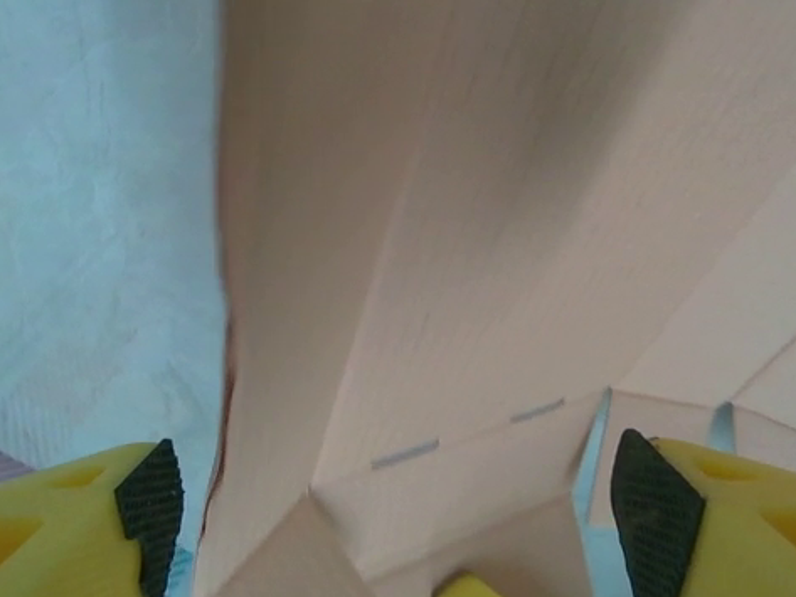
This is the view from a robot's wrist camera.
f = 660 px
Is the paper box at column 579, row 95 beyond where the jaws end up after a 1 in advance along their pointing direction? (Y/N)
Y.

